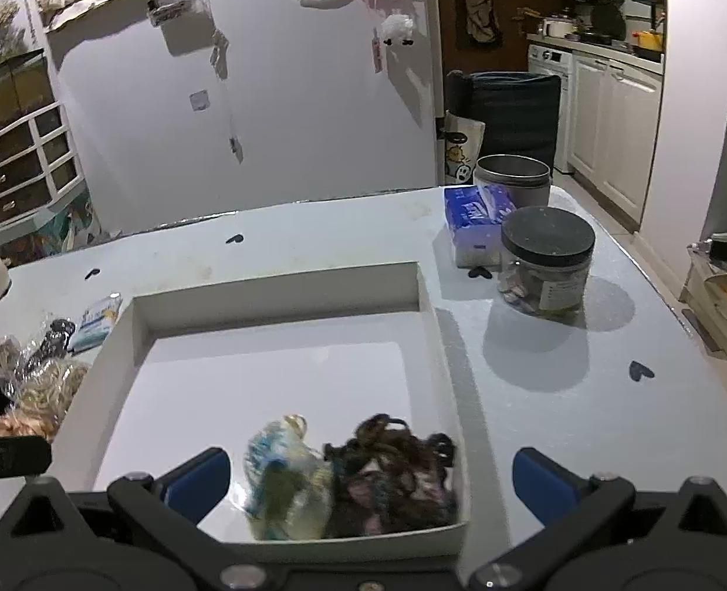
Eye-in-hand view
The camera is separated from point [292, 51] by 1.087 metres.
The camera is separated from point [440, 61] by 1.154 metres.
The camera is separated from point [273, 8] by 1.005 metres.
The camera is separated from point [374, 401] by 0.358 metres.
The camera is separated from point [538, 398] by 0.340 metres.
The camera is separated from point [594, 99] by 2.037 metres.
